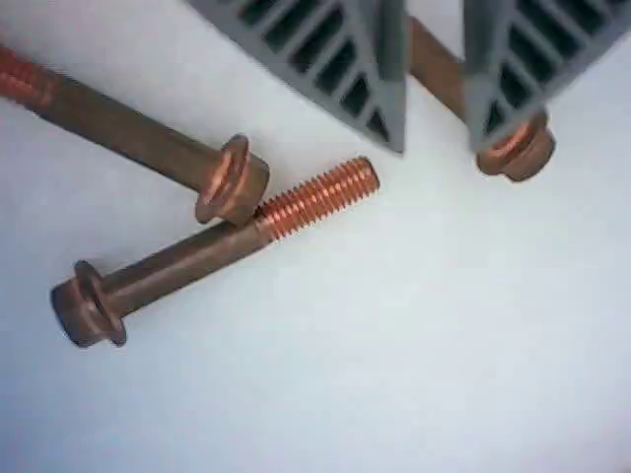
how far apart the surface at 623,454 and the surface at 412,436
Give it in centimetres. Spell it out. Seven centimetres
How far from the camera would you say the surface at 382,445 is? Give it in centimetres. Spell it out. Eighteen centimetres
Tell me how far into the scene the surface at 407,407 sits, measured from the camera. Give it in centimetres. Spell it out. Nineteen centimetres
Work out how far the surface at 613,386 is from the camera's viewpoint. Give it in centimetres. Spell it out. Sixteen centimetres
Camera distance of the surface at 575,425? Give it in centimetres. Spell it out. Sixteen centimetres
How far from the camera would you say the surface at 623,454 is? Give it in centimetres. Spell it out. Fifteen centimetres
